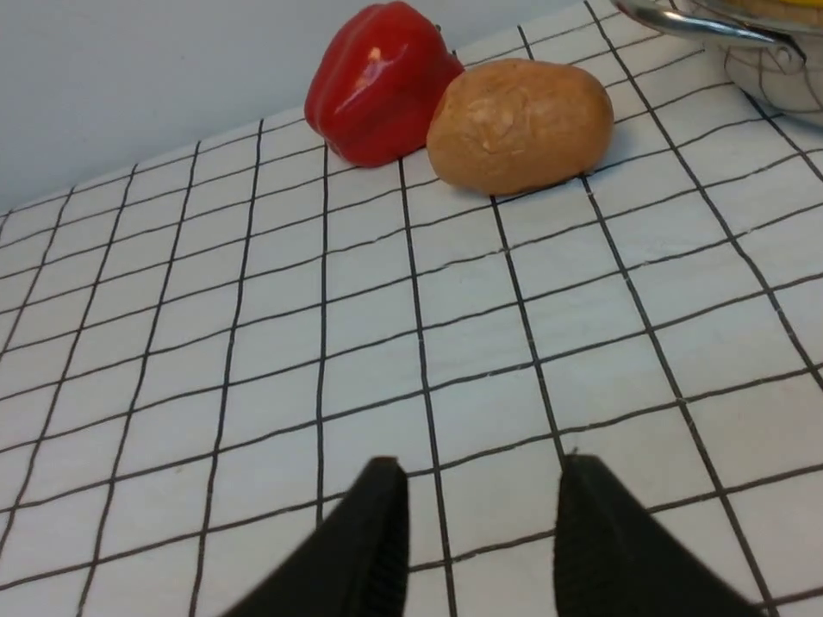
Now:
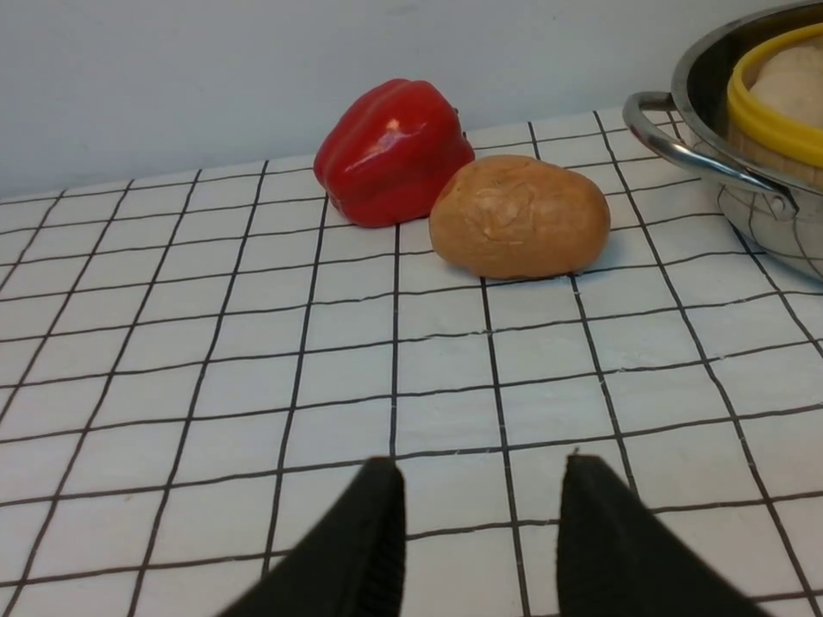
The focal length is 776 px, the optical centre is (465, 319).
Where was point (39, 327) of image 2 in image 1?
[71, 322]
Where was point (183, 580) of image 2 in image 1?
[243, 538]
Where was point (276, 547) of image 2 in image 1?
[326, 492]
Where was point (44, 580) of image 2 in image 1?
[114, 557]
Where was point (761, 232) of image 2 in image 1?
[773, 92]
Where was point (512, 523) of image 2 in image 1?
[552, 434]
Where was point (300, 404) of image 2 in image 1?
[329, 353]
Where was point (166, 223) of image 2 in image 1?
[175, 200]
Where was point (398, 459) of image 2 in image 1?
[432, 391]
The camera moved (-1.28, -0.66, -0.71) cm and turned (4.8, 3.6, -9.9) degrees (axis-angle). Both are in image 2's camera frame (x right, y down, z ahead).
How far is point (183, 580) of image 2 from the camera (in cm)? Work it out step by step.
Same point in image 1: (243, 538)
Lens distortion: small
Without the rotation = (243, 538) rotated by (-4.8, -3.6, 9.9) degrees = (141, 567)
Parallax in x = 141 − 183 = -42 px
Pixels from centre = 141 − 465 = -324 px
Depth = (focal length × move right − pixels from centre × move ahead) / parallax = (776 × (-1.28) − (-324) × (-0.71)) / (-42) = (-993.28 − 230.04) / (-42) = -1223.32 / (-42) = 29.1 cm
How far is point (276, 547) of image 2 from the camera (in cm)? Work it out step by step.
Same point in image 1: (326, 492)
Lens distortion: small
Without the rotation = (326, 492) rotated by (-4.8, -3.6, 9.9) degrees = (237, 532)
Parallax in x = 237 − 276 = -39 px
Pixels from centre = 237 − 465 = -228 px
Depth = (focal length × move right − pixels from centre × move ahead) / parallax = (776 × (-1.28) − (-228) × (-0.71)) / (-39) = (-993.28 − 161.88) / (-39) = -1155.16 / (-39) = 29.6 cm
